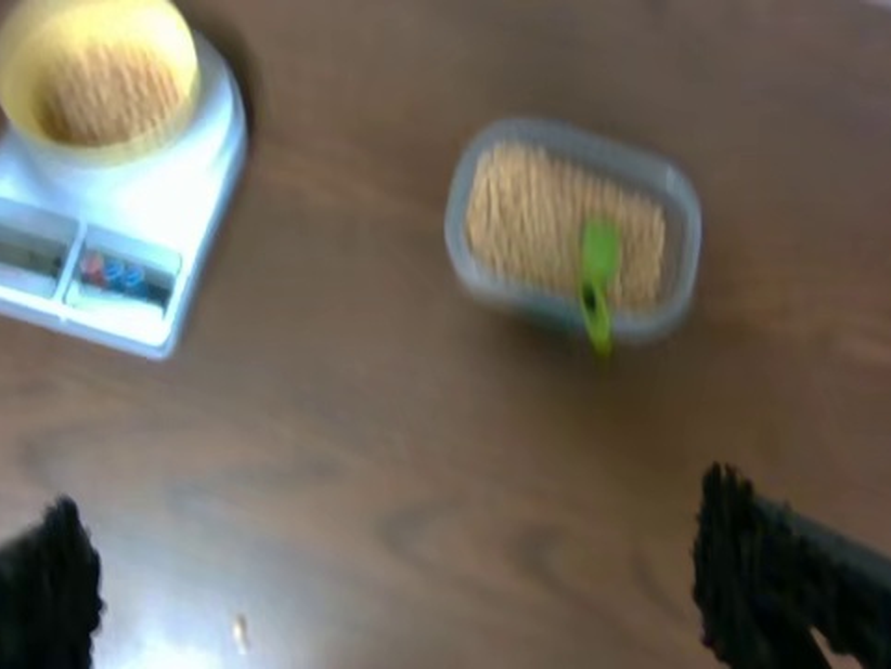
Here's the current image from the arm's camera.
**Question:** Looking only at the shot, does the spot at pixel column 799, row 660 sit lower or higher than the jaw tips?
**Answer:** Lower

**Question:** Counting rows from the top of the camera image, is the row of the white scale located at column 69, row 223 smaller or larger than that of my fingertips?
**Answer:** Smaller

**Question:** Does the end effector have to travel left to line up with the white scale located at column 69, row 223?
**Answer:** Yes

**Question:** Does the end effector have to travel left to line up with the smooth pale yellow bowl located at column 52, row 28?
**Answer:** Yes

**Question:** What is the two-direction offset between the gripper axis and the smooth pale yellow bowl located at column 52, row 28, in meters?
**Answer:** 0.209 m to the left and 0.088 m up

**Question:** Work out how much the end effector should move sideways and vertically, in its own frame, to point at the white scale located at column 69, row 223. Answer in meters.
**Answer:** 0.208 m to the left and 0.030 m down

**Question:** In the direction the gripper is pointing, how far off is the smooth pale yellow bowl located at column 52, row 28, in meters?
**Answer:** About 0.351 m

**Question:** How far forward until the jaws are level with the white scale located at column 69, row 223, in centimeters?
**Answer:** About 32.0 cm

